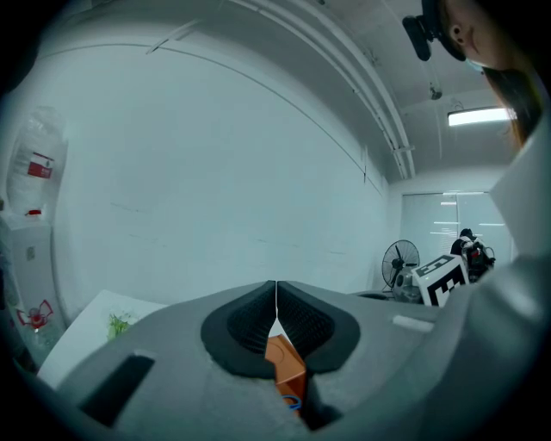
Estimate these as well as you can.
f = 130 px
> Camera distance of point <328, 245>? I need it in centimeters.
110 centimeters.
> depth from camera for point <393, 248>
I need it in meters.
1.60 meters.
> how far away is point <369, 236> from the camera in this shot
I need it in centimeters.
163 centimeters.
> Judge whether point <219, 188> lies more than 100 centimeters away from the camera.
No.
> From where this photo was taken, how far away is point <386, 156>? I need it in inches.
89 inches.
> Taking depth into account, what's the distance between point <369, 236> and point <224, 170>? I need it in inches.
78 inches.
